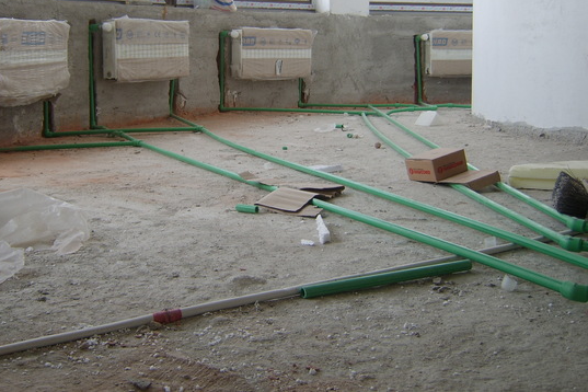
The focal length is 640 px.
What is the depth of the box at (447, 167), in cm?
193.2
